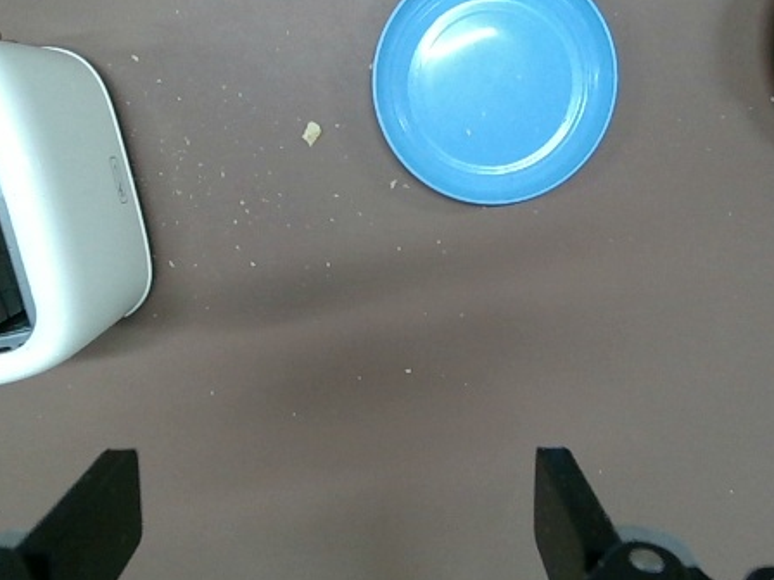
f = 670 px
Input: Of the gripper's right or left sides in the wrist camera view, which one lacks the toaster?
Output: Right.
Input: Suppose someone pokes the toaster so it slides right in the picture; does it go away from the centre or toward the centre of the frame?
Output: Toward the centre.
